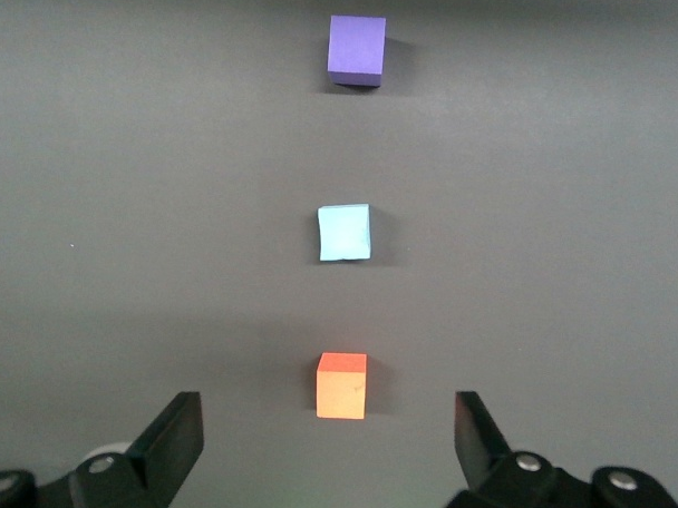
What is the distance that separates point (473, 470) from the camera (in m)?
0.124

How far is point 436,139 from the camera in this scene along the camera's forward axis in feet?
1.781

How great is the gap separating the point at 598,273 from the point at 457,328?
0.637ft

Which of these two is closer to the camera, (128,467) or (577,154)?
(128,467)

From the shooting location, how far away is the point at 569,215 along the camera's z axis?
542 millimetres

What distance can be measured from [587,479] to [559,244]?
1.110ft

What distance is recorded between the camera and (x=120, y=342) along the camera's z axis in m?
0.619

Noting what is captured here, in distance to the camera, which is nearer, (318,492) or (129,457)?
(129,457)

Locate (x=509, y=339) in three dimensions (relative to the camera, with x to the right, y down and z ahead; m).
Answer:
(0.228, 0.114, 0.572)

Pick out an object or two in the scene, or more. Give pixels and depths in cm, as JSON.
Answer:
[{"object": "orange block", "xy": [342, 386], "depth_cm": 54.3}, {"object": "purple block", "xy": [357, 49], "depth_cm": 47.8}, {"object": "blue block", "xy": [346, 232], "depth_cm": 54.4}]

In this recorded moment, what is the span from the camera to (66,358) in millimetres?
629

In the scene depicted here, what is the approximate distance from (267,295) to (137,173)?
0.238 meters

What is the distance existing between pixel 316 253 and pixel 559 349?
35.0cm

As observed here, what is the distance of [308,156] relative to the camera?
559 millimetres

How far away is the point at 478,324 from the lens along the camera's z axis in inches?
22.55

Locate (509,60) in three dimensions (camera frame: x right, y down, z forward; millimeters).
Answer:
(209, -238, 522)

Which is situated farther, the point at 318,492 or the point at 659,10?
the point at 318,492

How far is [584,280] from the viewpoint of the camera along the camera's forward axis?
55.2cm
